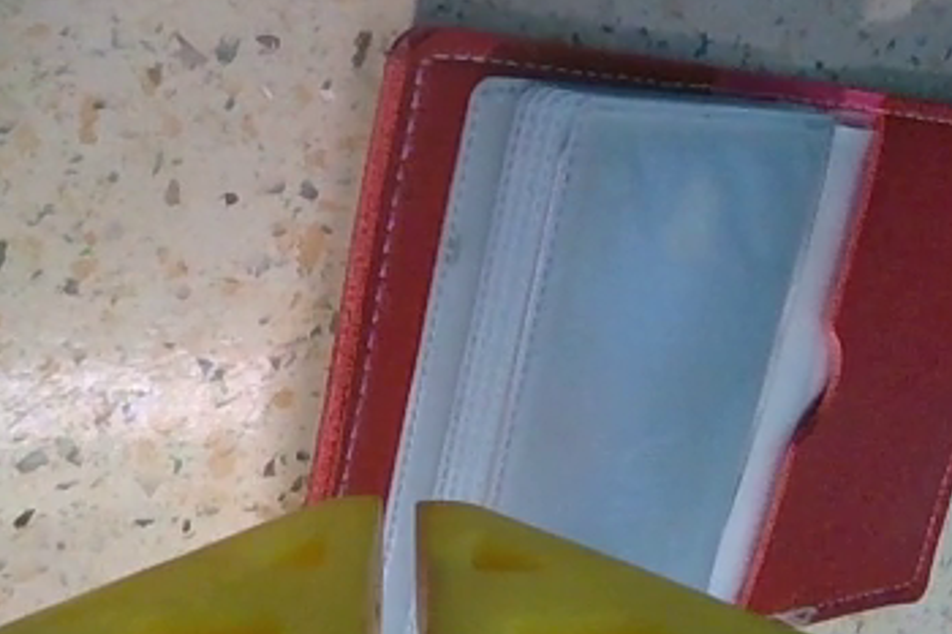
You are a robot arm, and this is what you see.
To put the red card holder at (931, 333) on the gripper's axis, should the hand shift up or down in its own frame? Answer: down
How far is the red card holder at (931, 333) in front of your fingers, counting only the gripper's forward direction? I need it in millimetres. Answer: approx. 98 mm
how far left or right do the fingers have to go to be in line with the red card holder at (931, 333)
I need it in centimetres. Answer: right by 10.1 cm
